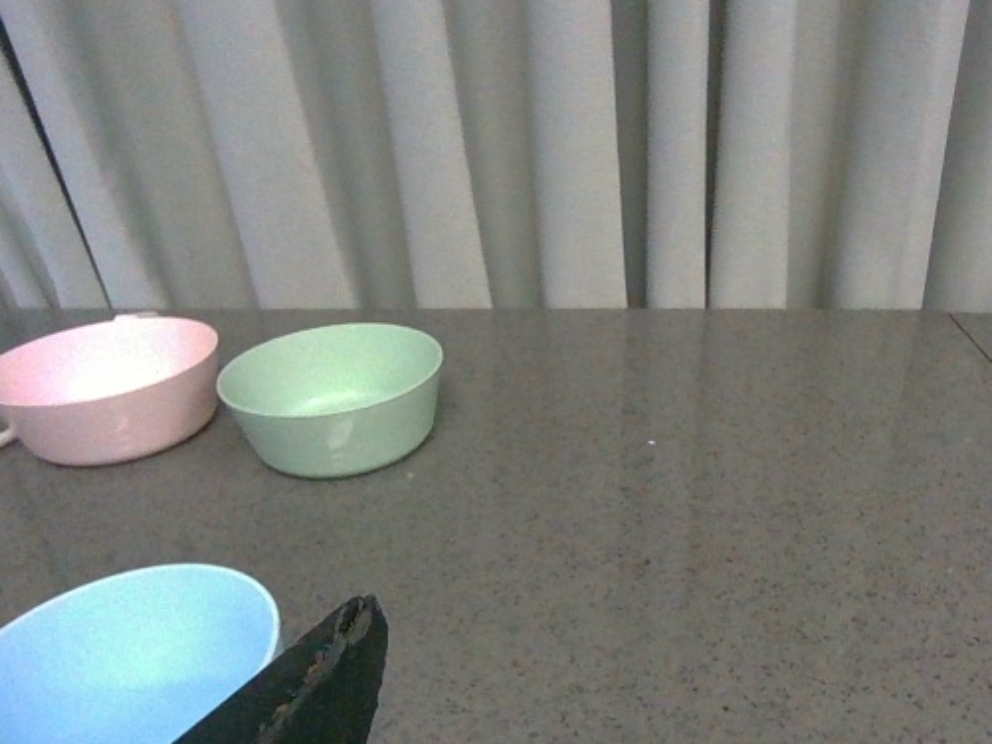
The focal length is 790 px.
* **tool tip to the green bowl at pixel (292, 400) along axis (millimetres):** 341
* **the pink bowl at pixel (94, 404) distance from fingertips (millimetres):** 410
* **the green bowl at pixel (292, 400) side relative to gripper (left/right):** left
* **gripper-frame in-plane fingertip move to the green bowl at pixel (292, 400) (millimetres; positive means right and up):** -204, -148
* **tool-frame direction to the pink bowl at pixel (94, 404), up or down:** down
